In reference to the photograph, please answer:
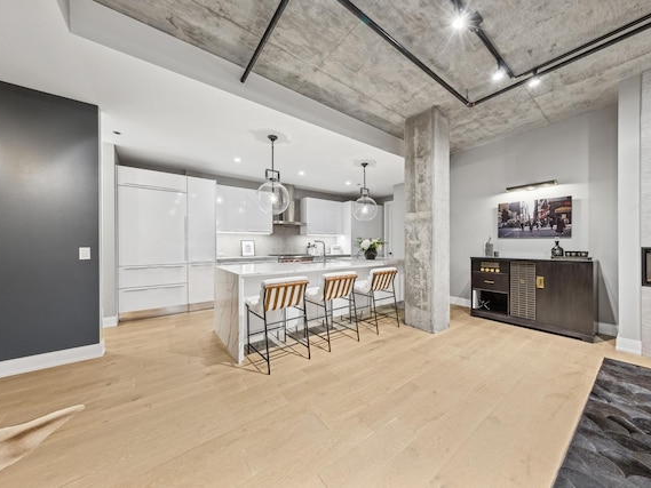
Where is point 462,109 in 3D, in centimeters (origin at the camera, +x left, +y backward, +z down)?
(-197, -361, -193)

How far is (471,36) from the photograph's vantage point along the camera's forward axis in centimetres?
234

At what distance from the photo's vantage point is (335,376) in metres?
2.45

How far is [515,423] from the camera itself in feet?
5.85

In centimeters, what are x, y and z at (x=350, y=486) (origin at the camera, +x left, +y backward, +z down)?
(-13, -134, 128)

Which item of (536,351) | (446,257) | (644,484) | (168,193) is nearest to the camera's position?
(644,484)

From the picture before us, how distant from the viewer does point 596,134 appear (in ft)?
11.7

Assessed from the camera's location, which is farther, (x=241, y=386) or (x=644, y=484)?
(x=241, y=386)

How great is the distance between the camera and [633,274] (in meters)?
2.87

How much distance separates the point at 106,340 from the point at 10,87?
296cm

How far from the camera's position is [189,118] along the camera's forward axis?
10.5 feet

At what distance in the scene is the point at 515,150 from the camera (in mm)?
4369

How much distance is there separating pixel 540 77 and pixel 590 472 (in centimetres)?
349

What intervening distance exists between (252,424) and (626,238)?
440 cm

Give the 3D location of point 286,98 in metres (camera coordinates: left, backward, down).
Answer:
(0.46, -3.09, -1.76)

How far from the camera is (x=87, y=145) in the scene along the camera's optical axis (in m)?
2.91

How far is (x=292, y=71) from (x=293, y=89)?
32 cm

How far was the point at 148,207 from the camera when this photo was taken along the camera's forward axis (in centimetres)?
430

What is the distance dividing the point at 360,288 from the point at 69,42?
3.79m

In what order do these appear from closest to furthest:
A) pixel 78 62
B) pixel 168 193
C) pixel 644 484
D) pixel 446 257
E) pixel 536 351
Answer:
pixel 644 484, pixel 78 62, pixel 536 351, pixel 446 257, pixel 168 193

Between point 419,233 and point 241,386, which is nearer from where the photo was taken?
point 241,386

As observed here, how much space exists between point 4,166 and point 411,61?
4143mm

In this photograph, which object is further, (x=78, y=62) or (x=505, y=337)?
(x=505, y=337)
